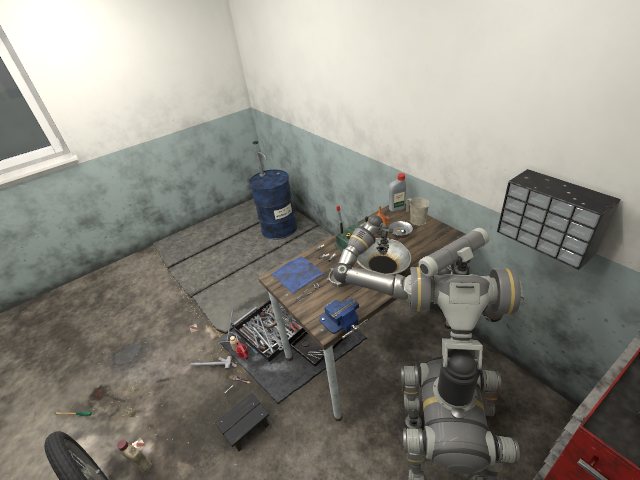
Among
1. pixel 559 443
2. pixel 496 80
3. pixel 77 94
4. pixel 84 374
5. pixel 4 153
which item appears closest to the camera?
pixel 559 443

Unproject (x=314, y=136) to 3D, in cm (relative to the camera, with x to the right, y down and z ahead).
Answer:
(-4.7, -89.3, 322.9)

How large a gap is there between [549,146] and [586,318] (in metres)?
0.917

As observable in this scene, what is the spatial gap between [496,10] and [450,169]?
820 mm

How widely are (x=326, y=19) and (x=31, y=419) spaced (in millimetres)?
3334

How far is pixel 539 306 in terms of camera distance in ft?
6.954

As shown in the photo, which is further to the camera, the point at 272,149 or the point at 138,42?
the point at 272,149

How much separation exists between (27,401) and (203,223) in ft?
7.120

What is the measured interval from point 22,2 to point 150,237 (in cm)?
212.2

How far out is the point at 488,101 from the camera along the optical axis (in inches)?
71.91

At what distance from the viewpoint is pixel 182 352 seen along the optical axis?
2837 mm

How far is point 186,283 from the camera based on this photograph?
342.3cm

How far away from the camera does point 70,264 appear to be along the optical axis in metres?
3.572

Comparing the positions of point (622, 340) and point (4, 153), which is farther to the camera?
point (4, 153)

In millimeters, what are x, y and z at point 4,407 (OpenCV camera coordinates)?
(-2211, 1174, 2623)

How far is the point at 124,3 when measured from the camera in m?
2.948

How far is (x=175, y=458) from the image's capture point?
222.9 centimetres

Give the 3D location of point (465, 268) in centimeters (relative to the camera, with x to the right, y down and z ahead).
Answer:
(61.7, 12.1, 158.8)

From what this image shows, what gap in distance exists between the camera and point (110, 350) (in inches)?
115.14

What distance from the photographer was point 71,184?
3.281 meters

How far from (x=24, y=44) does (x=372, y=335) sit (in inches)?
129.95

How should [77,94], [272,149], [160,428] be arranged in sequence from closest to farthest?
[160,428]
[77,94]
[272,149]

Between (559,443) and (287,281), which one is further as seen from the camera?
(287,281)
